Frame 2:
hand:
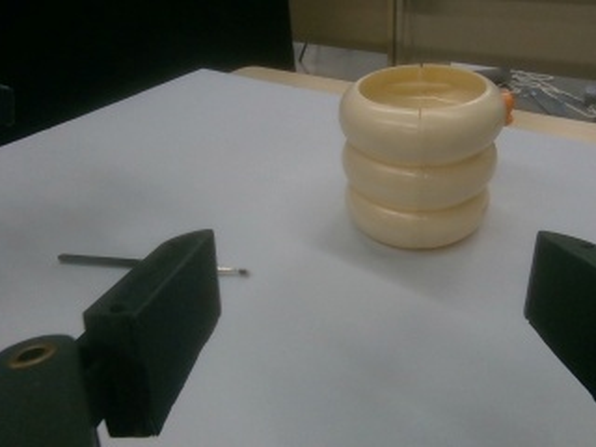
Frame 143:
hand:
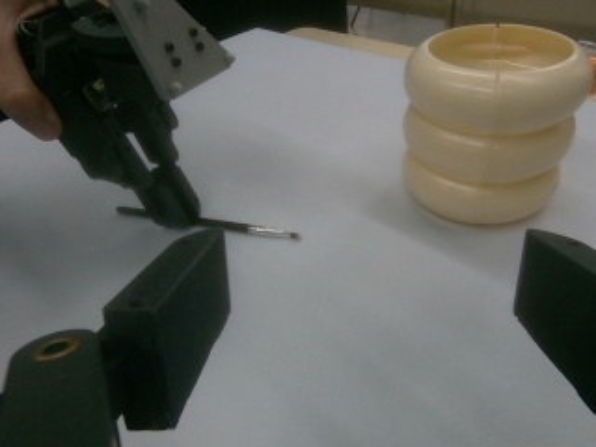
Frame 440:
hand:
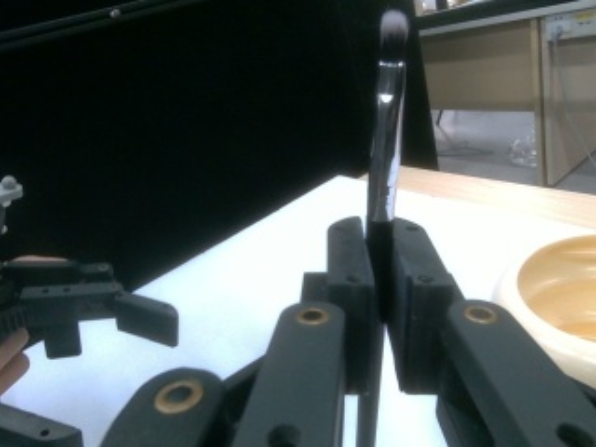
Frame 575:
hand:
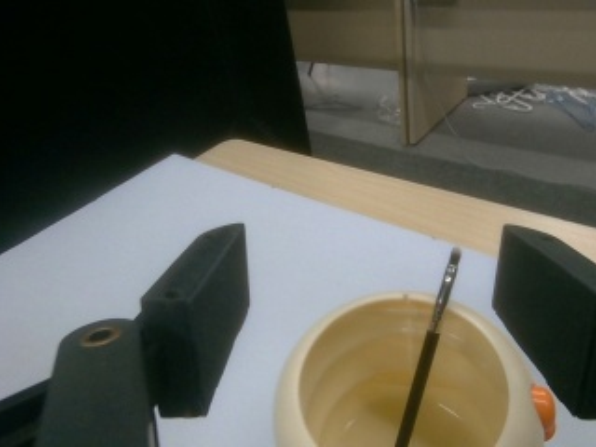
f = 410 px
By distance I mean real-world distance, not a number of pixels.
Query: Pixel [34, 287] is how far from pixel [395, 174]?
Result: approx. 138.0 centimeters
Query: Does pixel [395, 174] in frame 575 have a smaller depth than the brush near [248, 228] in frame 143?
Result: no
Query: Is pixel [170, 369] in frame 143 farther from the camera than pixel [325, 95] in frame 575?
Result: no
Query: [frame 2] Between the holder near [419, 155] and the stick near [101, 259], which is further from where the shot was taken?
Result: the stick
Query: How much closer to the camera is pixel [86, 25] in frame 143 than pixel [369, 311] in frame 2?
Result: 4.0 centimeters
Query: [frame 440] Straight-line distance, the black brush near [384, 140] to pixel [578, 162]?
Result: approx. 192.6 centimeters
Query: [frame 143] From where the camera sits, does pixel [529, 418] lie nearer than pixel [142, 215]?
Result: yes
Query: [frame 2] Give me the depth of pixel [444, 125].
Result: approx. 21.7 centimeters
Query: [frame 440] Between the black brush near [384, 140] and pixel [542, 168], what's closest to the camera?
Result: the black brush near [384, 140]
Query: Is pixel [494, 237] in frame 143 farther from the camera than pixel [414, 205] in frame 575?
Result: no
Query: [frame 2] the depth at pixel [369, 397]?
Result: approx. 19.9 centimeters
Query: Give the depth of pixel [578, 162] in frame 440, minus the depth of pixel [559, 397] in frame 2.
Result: 142.1 centimeters
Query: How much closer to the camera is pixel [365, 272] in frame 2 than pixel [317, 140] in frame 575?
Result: 169.5 centimeters
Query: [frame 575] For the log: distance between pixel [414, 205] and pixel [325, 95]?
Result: approx. 206.2 centimeters
